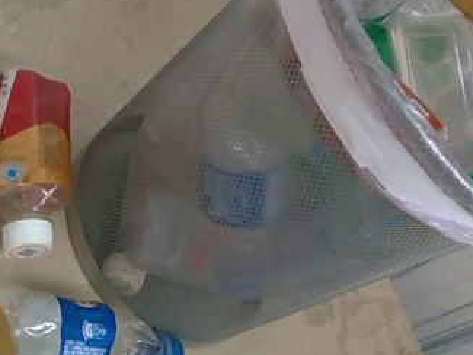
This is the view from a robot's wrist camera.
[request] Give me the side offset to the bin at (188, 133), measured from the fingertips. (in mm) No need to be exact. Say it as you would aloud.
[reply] Left: sixty-five millimetres
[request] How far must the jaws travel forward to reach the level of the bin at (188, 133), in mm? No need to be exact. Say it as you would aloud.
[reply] Two hundred fifty-seven millimetres
